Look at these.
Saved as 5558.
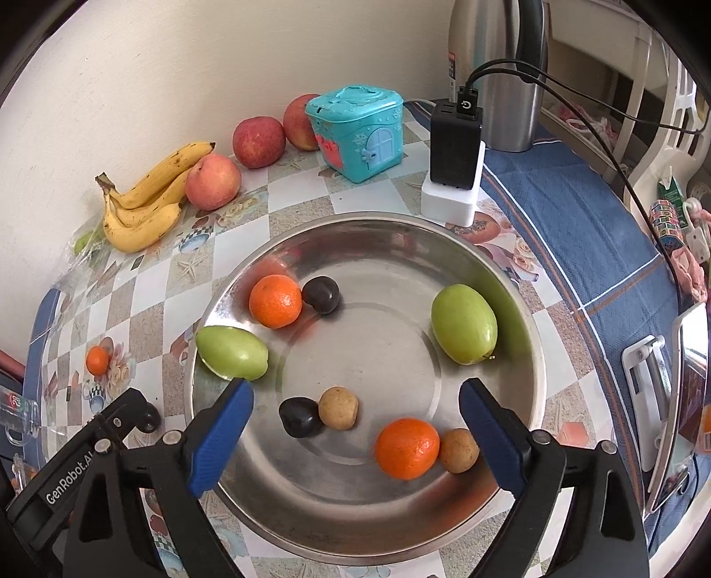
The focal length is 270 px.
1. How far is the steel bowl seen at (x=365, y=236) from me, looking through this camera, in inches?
approx. 8.0 in
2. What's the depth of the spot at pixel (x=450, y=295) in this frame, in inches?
approx. 6.2 in
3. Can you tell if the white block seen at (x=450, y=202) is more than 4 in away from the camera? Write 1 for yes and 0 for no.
1
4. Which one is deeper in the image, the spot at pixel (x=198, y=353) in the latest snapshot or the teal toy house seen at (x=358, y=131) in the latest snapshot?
the teal toy house seen at (x=358, y=131) in the latest snapshot
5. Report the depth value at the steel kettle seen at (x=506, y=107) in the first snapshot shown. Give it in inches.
approx. 8.8 in
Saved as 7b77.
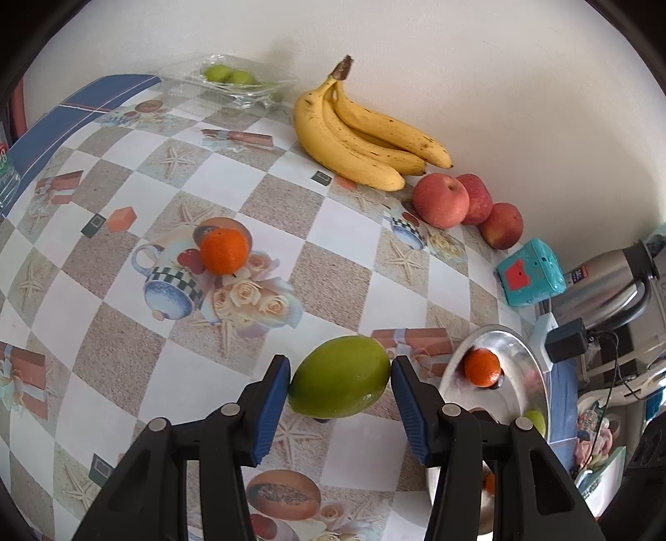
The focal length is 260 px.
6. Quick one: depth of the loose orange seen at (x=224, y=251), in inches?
approx. 6.3 in
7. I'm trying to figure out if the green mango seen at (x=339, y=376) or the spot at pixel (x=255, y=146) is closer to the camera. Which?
the green mango seen at (x=339, y=376)
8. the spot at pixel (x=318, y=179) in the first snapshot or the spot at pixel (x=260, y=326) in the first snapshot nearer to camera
the spot at pixel (x=260, y=326) in the first snapshot
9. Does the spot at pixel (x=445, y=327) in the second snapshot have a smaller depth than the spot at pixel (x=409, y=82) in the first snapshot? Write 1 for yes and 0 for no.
1
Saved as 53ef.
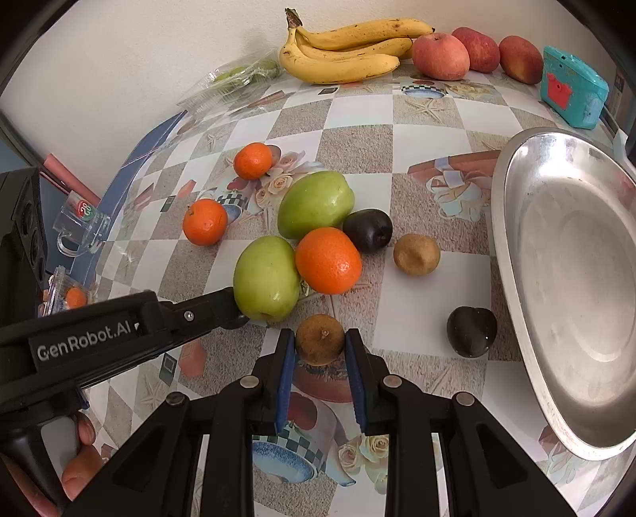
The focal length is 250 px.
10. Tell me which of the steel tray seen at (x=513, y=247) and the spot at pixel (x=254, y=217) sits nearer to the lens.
the steel tray seen at (x=513, y=247)
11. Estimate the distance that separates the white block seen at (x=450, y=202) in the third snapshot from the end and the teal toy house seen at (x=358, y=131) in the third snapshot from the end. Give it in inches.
approx. 4.1 in
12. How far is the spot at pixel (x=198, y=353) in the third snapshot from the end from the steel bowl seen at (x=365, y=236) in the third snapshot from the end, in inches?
approx. 6.0 in
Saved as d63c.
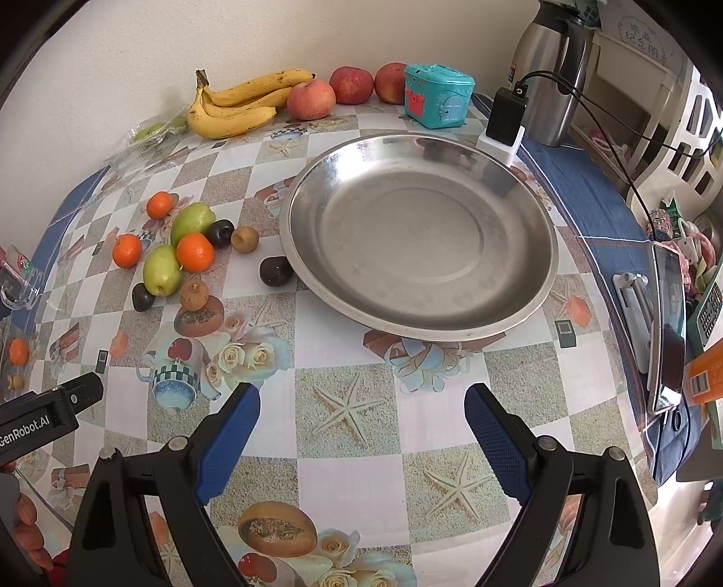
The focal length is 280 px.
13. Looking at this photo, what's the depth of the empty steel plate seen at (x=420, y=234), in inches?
approx. 9.2 in
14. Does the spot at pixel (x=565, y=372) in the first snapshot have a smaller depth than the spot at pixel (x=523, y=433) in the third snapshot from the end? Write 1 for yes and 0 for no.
0
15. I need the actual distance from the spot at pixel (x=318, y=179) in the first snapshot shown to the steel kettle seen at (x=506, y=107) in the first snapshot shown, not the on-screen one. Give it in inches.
approx. 9.8 in
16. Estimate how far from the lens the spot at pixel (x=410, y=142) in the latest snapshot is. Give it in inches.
approx. 10.2 in
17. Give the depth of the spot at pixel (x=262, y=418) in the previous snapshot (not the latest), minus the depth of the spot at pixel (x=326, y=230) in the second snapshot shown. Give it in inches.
-6.7 in
